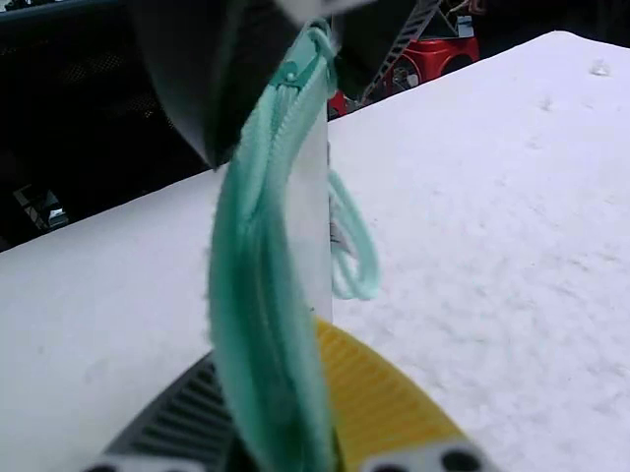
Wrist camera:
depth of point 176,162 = 65.8 cm.
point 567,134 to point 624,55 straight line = 22.5 cm.
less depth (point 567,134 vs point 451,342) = Point 451,342.
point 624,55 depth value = 57.8 cm.
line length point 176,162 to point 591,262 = 53.9 cm.
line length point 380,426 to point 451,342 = 22.9 cm.
